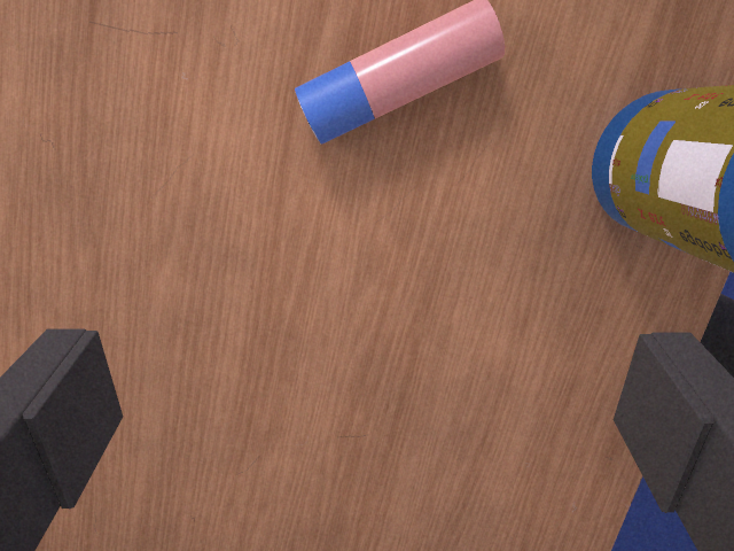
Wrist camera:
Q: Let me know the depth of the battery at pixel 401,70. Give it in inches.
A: 7.1
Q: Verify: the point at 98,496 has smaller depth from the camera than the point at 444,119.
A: No
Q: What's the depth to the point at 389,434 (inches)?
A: 9.6
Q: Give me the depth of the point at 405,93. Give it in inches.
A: 7.3
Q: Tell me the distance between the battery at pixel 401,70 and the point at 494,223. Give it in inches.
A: 2.8
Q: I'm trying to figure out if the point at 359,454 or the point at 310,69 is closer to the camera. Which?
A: point at 310,69
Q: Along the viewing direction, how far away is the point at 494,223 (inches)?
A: 8.5
